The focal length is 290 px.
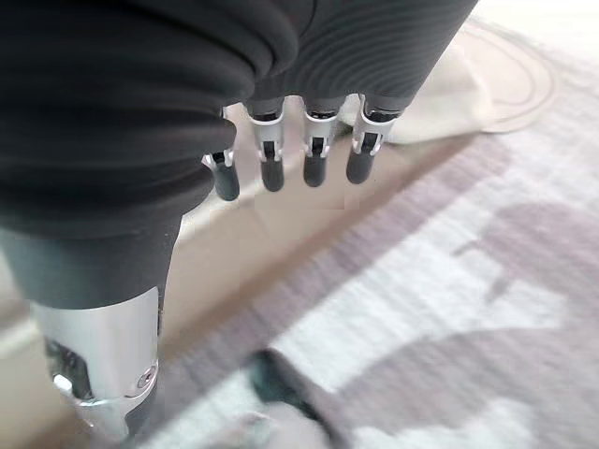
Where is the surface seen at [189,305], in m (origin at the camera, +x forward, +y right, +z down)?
(0.318, -0.104, 0.072)

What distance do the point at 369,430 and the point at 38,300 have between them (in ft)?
1.75

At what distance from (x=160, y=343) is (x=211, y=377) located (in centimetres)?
22.0

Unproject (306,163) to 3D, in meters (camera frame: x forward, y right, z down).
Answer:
(0.161, 0.012, -0.042)

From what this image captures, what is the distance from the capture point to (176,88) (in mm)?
53

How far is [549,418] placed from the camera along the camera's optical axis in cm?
46.9

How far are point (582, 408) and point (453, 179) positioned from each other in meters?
0.48

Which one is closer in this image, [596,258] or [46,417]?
[46,417]

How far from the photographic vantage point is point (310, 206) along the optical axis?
1.187 feet

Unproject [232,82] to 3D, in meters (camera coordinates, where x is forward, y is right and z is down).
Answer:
(0.064, -0.012, -0.034)

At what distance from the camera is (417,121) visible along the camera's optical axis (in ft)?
1.31

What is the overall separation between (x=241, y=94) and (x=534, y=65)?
117.9 centimetres

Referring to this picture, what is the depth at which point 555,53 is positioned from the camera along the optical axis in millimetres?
879

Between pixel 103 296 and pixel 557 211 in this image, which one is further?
pixel 557 211

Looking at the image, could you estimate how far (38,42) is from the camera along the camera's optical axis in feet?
0.13

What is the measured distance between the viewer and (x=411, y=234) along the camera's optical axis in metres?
0.62

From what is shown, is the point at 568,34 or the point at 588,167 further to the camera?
the point at 568,34

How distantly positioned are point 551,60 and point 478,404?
101.2cm

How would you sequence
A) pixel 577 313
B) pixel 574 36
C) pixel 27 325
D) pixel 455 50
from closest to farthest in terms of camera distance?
pixel 27 325 < pixel 455 50 < pixel 577 313 < pixel 574 36

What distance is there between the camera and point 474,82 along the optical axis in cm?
41.7

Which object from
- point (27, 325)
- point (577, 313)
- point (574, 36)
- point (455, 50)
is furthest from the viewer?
point (574, 36)

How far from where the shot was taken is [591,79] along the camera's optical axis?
827 millimetres

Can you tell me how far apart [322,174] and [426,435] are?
497mm
